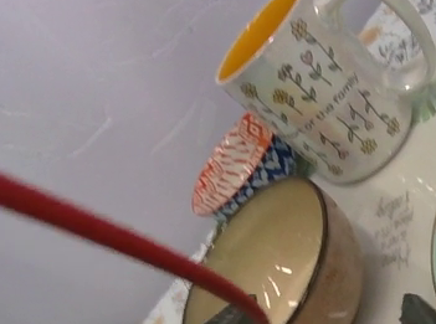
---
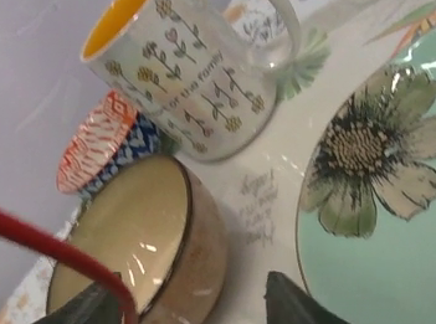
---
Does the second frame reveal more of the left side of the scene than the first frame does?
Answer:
no
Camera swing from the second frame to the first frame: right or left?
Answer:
left
